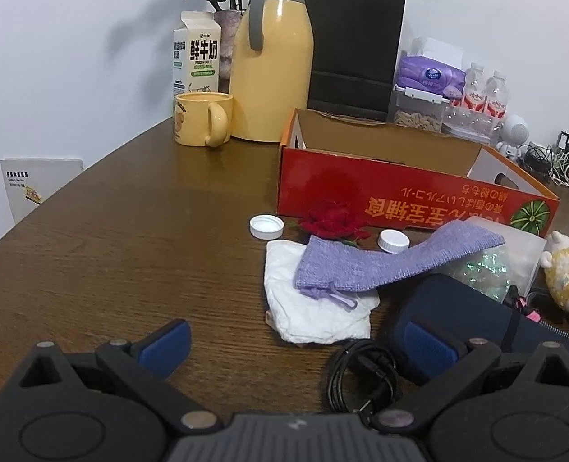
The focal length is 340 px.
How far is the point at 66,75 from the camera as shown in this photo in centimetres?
74.6

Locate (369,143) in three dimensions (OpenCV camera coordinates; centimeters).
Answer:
(13.4, -14.0, 51.3)

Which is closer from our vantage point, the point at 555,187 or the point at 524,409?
the point at 524,409

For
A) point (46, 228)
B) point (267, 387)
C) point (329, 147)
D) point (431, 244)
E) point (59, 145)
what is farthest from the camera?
point (59, 145)

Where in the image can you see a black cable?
(362, 377)

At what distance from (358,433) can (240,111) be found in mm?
547

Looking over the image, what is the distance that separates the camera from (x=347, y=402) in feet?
0.542

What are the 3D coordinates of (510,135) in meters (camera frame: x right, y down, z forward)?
(0.561, -0.245, 0.681)

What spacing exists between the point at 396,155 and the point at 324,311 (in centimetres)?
39.7

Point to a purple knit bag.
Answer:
[396,260]

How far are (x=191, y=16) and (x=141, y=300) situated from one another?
22.31 inches

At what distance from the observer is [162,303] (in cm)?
21.9

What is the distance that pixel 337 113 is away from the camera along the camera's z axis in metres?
0.659

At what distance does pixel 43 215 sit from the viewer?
302mm

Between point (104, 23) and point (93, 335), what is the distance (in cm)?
86.9

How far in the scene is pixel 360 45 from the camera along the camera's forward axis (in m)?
0.587

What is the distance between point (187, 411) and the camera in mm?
62

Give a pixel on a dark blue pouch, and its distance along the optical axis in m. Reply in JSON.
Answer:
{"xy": [464, 321], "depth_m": 0.176}

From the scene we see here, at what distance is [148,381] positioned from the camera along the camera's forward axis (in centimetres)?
7.2

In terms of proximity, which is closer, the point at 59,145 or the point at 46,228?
the point at 46,228
